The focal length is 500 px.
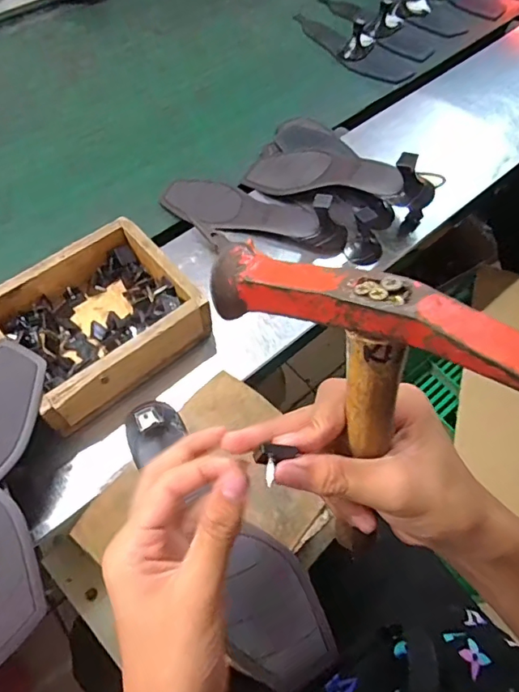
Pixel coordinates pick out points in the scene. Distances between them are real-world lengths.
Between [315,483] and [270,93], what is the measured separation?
0.695m

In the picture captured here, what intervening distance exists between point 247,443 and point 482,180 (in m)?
0.563

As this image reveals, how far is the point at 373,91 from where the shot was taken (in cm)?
76.7

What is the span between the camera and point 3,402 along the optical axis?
1.376ft

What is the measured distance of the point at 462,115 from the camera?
70.9 centimetres

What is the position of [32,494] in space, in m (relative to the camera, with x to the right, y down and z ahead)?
(-0.202, 0.132, 0.451)

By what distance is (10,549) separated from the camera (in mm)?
375

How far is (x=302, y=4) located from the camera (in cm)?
88.8

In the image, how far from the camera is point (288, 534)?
0.412m

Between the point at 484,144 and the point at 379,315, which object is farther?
the point at 484,144

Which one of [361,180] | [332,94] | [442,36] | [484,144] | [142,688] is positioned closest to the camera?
[142,688]

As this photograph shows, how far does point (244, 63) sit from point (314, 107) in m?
0.145

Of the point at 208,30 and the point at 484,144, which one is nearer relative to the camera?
the point at 484,144

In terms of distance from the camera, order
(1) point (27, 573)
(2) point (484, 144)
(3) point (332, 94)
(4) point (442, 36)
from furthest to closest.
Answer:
1. (4) point (442, 36)
2. (3) point (332, 94)
3. (2) point (484, 144)
4. (1) point (27, 573)

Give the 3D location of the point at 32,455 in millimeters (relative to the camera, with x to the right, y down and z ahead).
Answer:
(-206, 99, 456)

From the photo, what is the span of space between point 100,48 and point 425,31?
1.848 feet

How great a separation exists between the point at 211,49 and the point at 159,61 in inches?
3.52

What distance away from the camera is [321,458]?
248 millimetres

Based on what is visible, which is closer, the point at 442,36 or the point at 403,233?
the point at 403,233

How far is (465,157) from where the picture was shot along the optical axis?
2.198 feet

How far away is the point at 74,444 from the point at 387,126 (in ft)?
1.958

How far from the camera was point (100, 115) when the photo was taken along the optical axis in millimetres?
735

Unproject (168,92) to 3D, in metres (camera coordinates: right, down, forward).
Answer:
(-0.142, -0.393, 0.754)
